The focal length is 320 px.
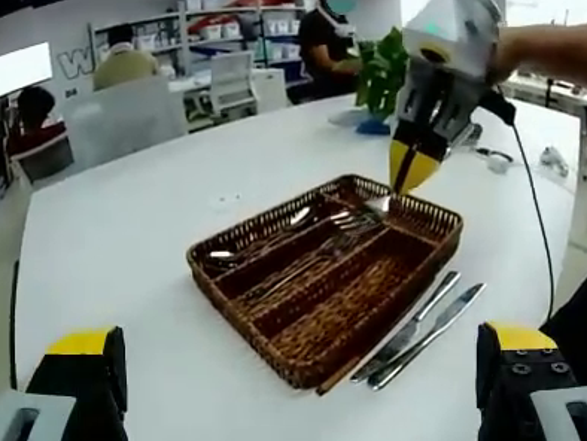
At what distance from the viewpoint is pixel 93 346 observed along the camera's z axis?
8.8 cm

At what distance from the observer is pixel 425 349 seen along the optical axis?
1.035 feet

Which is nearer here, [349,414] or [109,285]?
[349,414]

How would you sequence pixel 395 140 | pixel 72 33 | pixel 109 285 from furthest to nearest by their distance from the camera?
pixel 72 33 → pixel 109 285 → pixel 395 140

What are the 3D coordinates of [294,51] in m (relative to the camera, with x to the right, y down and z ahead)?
(0.020, -2.893, 4.860)

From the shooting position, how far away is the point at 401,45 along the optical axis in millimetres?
767

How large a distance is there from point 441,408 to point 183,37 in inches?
222.15

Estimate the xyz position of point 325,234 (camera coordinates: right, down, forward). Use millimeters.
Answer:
(50, 22, 492)

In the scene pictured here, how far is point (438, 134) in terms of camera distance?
259 millimetres

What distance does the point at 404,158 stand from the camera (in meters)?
0.281

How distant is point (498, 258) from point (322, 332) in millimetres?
307

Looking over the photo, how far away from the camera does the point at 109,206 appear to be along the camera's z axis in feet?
2.180

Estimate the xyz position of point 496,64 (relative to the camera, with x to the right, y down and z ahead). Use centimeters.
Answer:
(18.8, -13.8, 21.8)

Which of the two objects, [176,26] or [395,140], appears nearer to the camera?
[395,140]

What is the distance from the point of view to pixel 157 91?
3.565ft

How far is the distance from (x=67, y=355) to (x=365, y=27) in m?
6.669

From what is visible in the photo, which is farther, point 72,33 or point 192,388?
point 72,33

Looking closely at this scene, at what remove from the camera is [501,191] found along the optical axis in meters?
0.599

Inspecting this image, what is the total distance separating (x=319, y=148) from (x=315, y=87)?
100.9cm

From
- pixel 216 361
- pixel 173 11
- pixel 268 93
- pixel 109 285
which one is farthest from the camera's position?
pixel 173 11

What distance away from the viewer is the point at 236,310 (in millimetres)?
332

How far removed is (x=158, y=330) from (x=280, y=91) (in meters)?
3.114

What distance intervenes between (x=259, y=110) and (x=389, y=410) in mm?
3084
